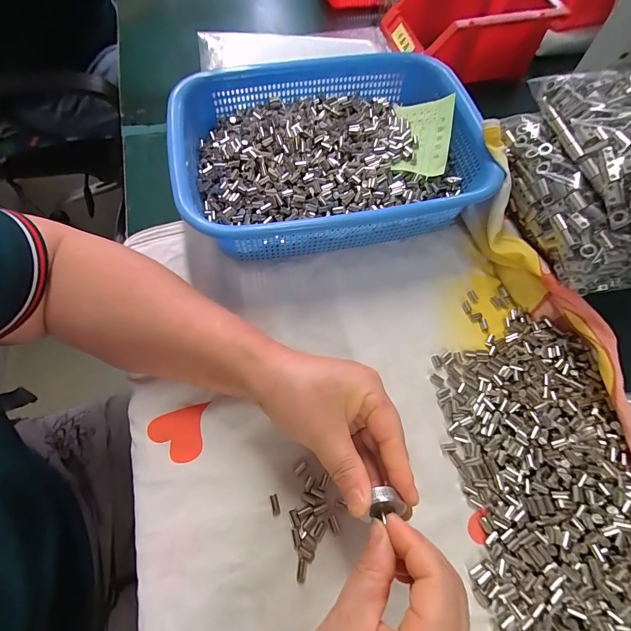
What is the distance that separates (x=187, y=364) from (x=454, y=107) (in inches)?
13.64

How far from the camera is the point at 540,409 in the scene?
0.274 metres

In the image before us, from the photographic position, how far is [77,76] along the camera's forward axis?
0.658 metres

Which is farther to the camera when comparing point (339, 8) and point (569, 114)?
point (339, 8)

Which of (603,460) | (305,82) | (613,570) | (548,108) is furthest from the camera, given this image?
(305,82)

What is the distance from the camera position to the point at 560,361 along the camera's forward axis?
29.4 cm

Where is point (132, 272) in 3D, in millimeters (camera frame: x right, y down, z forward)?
(-135, -32, 256)

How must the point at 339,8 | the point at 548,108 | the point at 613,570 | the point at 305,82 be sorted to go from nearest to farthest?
the point at 613,570, the point at 548,108, the point at 305,82, the point at 339,8

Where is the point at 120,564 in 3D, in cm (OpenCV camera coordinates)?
(-22.0, 28.1, 39.3)

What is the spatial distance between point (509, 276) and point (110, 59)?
893 mm

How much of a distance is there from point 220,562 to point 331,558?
77 mm

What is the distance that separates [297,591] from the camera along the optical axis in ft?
0.765

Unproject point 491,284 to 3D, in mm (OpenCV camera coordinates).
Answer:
(169, -30, 336)

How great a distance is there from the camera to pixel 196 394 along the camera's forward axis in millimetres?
284

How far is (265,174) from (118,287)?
167 millimetres

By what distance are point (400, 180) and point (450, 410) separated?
0.215m

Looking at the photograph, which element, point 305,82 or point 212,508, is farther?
point 305,82

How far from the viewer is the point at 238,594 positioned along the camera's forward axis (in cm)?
23.2

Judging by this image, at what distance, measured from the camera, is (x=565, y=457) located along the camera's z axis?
0.254 m

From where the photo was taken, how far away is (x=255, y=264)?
334mm

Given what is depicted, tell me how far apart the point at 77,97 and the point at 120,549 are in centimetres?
83.5

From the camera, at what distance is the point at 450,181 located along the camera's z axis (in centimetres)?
34.8
